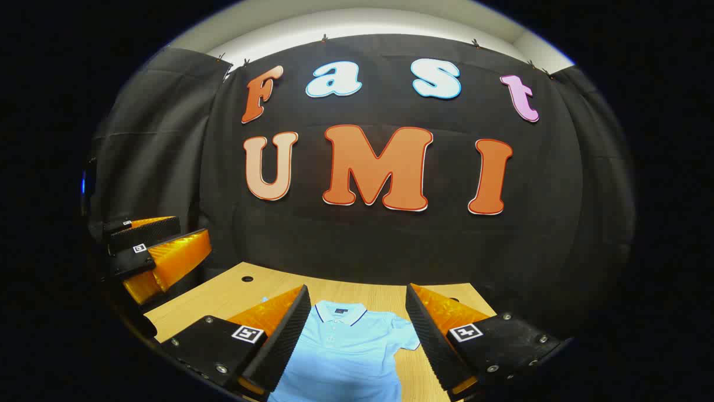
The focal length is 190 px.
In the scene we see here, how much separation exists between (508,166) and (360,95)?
640mm

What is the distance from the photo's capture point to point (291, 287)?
2.074ft

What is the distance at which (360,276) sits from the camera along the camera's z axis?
710 mm

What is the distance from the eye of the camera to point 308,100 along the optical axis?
0.640 meters

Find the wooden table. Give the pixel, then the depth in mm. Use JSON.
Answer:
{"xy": [225, 296], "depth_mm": 468}

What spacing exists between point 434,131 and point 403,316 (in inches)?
28.14

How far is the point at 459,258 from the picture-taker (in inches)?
24.87

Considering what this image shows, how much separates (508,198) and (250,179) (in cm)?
107.2

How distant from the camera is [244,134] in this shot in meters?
0.709

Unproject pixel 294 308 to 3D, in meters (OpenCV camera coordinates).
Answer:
(-0.043, 0.083, 0.104)

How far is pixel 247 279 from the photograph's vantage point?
63.3 cm

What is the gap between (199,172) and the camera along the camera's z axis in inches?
24.95

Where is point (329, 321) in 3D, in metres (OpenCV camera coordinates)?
(-0.080, 0.403, 0.444)

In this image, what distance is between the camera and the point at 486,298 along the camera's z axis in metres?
0.589

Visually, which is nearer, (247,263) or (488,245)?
(488,245)

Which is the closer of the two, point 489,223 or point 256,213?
point 489,223

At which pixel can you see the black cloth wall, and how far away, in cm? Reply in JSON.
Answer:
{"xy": [389, 243], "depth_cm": 66.2}

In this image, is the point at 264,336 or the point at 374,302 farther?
the point at 374,302

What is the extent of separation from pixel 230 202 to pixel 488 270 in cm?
124.2
